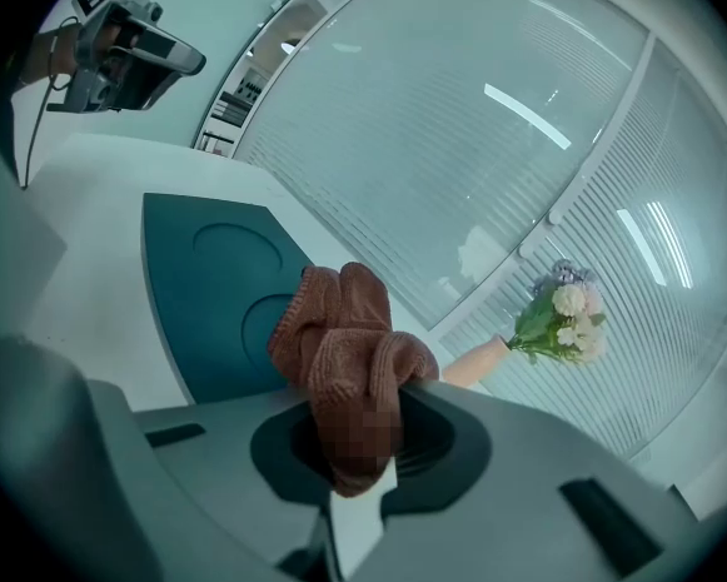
distance from camera to the surface at (376, 157) ... 42 cm
the surface at (428, 169) z distance from camera ... 38 cm
point-to-point distance the surface at (376, 157)–the surface at (512, 217) ... 37 cm
the surface at (512, 243) camera range ... 33 cm
